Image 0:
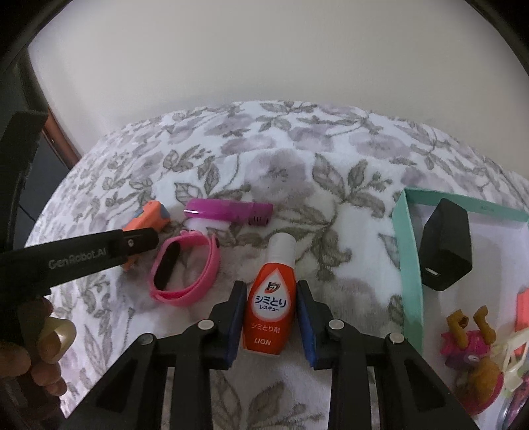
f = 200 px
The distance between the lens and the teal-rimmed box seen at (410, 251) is 10.4 cm.
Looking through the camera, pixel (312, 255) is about 14.0 cm away.
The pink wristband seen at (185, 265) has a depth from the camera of 15.2 cm.
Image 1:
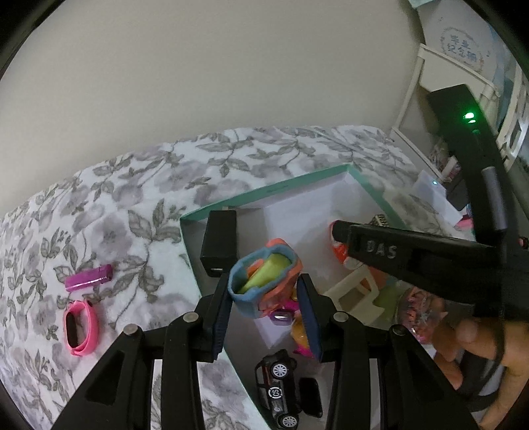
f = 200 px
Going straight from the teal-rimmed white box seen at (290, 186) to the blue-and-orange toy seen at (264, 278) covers 15.0 cm.
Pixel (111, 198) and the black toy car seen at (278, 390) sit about 30.8 cm from each other.
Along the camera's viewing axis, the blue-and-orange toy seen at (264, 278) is 10.7 cm out.
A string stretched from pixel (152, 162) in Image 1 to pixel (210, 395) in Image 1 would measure 31.9 cm.
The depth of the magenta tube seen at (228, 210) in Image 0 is 16.3 cm.
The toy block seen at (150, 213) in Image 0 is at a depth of 15.6 cm.
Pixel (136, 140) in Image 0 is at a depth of 33.1 cm.
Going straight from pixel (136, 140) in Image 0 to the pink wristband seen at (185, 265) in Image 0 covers 35.5 cm.
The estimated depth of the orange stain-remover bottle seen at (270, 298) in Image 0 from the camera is 10.3 cm.
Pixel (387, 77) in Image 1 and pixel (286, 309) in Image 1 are 52.2 cm apart.
